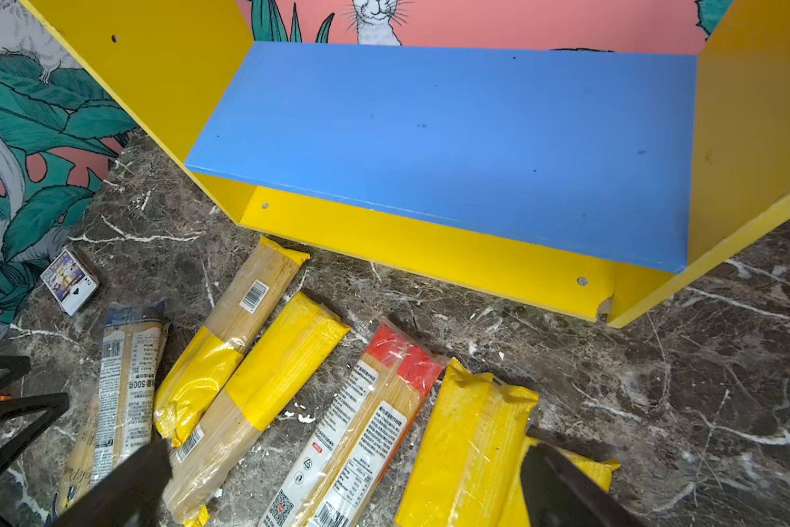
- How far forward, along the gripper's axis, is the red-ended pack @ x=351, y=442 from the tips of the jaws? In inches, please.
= 7.3
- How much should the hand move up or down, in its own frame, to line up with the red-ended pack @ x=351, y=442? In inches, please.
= 9.2 down
